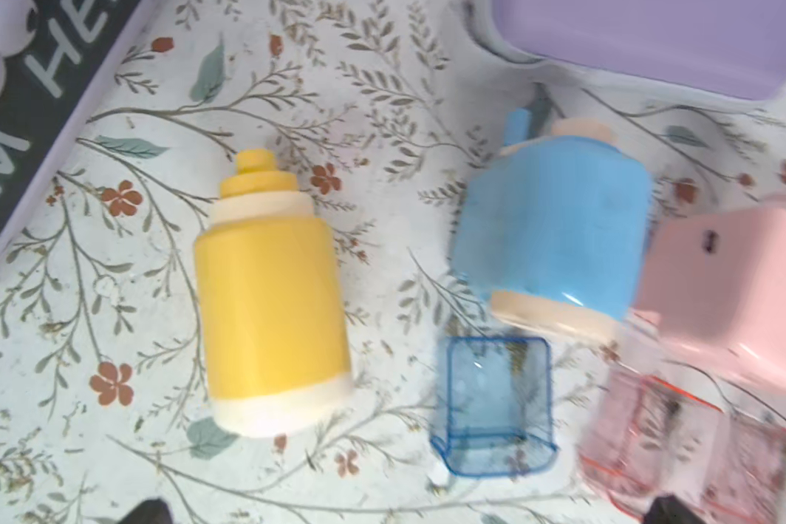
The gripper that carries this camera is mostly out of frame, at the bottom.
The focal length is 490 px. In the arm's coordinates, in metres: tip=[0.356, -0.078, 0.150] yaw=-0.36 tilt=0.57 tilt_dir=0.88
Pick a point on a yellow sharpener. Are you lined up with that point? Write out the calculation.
Yellow sharpener: pixel (273, 304)
Where the gripper would land: (361, 376)
Error right in the image ≈ -0.033 m
Error up in the image ≈ 0.037 m
Image right, in the arm's axes = (cos(yaw), sin(yaw)) = (cos(-0.36), sin(-0.36)) = (0.936, -0.352)
Image up, in the arm's axes = (-sin(yaw), cos(yaw)) = (0.352, 0.936)
Move = error right · image right + error up · image up = -0.033 · (0.936, -0.352) + 0.037 · (0.352, 0.936) = (-0.018, 0.046) m
Goal = tip + move = (0.356, -0.078) + (-0.018, 0.046) = (0.338, -0.032) m
Length of the move = √((-0.018)² + 0.046²) = 0.049 m
Lined up (within 0.02 m)? 0.049 ≥ 0.02, so no
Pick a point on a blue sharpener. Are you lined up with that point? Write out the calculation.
Blue sharpener: pixel (553, 233)
Where the gripper would land: (361, 376)
Error right in the image ≈ 0.059 m
Error up in the image ≈ 0.059 m
Image right, in the arm's axes = (cos(yaw), sin(yaw)) = (cos(-0.36), sin(-0.36)) = (0.936, -0.352)
Image up, in the arm's axes = (-sin(yaw), cos(yaw)) = (0.352, 0.936)
Move = error right · image right + error up · image up = 0.059 · (0.936, -0.352) + 0.059 · (0.352, 0.936) = (0.076, 0.034) m
Goal = tip + move = (0.356, -0.078) + (0.076, 0.034) = (0.432, -0.044) m
Length of the move = √(0.076² + 0.034²) = 0.083 m
Lined up (within 0.02 m)? 0.083 ≥ 0.02, so no
